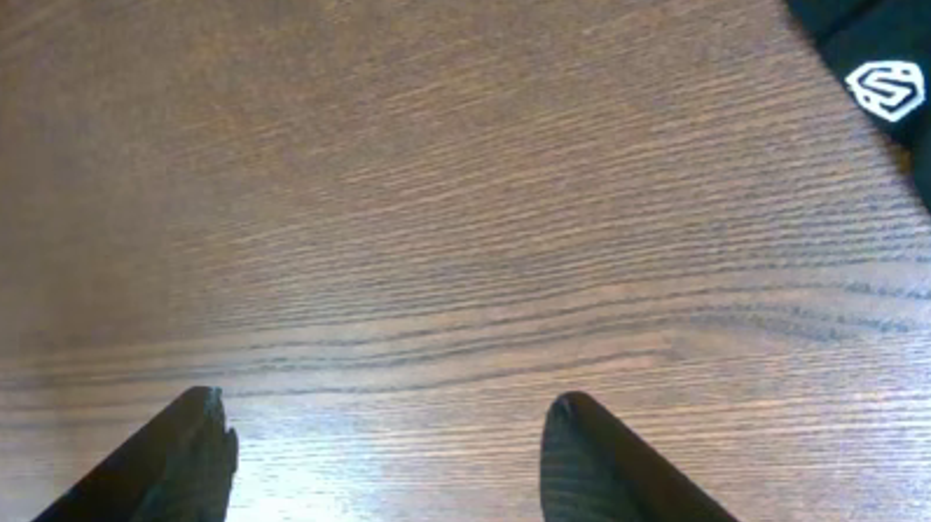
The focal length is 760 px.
[request] Tell me how wide the small white logo @ 887,83 is. I need it in centimetres. Return JSON.
[reply] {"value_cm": 1.6}
[request] How far is the small white logo @ 887,83 from me, looking through this camera (centimetres)? Return JSON.
[reply] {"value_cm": 18.8}
